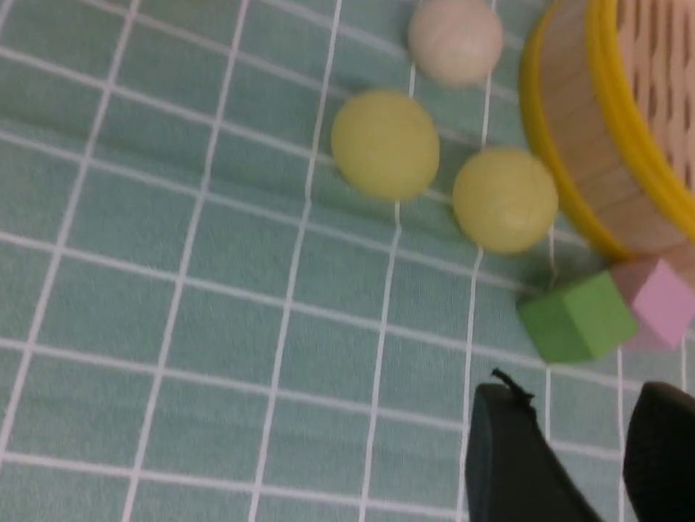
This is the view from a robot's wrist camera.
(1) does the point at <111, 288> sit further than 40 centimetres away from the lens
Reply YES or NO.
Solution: NO
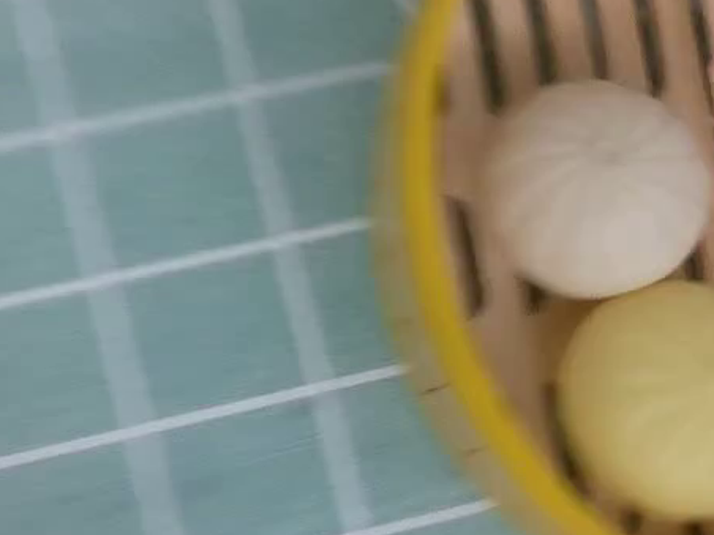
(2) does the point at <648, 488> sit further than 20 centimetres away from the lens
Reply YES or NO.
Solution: YES
